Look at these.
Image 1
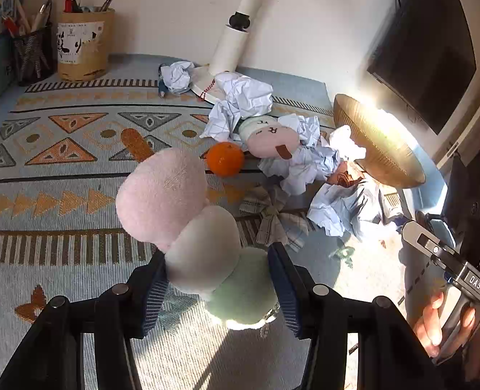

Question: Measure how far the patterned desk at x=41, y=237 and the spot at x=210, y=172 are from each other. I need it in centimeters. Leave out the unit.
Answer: 18

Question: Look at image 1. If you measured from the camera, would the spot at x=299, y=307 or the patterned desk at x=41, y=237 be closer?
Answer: spot at x=299, y=307

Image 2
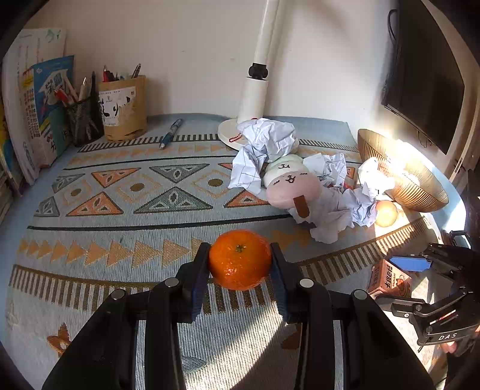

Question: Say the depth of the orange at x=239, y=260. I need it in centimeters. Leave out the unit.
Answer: 10

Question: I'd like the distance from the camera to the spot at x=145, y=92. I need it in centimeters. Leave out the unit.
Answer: 28

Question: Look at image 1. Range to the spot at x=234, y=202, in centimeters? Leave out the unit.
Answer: 22

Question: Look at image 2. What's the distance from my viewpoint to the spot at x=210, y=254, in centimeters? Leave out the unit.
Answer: 10

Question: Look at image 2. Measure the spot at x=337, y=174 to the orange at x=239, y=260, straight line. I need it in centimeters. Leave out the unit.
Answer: 17

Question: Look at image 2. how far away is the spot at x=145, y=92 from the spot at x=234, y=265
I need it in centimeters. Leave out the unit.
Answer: 35

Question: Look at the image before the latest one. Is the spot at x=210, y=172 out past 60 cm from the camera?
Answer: nope

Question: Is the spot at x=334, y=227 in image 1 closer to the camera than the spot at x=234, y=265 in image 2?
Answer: nope

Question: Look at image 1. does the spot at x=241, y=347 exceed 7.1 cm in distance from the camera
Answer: yep

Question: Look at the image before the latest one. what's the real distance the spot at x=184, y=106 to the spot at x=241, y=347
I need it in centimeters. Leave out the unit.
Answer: 31

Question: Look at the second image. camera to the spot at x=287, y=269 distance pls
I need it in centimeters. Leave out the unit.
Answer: 9

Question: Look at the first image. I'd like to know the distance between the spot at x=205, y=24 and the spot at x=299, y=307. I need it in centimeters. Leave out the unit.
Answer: 47

